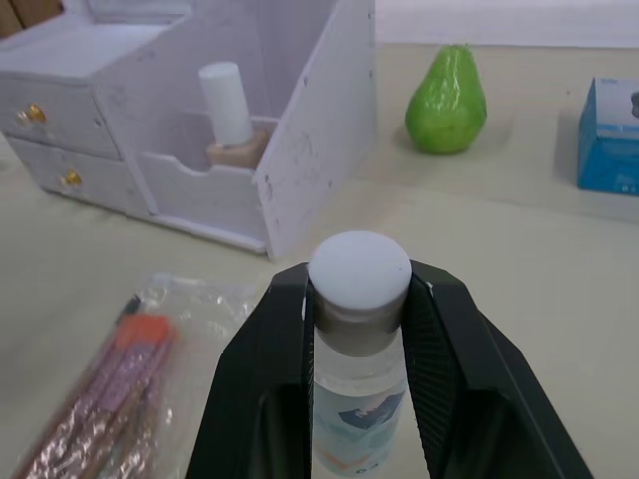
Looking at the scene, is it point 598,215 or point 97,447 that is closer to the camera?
point 97,447

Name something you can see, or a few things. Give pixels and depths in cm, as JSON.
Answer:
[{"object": "white cap", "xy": [359, 273], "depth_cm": 8.5}]

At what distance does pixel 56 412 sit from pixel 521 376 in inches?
8.98

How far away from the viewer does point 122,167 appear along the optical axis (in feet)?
0.947

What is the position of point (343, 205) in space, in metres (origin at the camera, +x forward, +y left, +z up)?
(0.314, -0.020, 0.027)

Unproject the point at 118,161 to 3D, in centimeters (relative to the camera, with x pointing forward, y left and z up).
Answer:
(28.7, 14.5, 5.7)

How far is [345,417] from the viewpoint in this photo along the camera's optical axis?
0.346 ft

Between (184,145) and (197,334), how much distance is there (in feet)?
0.504

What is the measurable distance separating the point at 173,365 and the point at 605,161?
1.022ft

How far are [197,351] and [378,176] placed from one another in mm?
202

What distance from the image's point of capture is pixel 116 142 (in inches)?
10.75

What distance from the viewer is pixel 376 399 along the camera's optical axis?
10.1 cm

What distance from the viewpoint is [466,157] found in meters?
0.344

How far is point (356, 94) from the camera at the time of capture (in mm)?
319

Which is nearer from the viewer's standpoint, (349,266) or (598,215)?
(349,266)

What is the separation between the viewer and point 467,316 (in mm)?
68

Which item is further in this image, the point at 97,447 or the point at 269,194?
the point at 269,194

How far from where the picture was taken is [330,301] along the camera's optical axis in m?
0.081
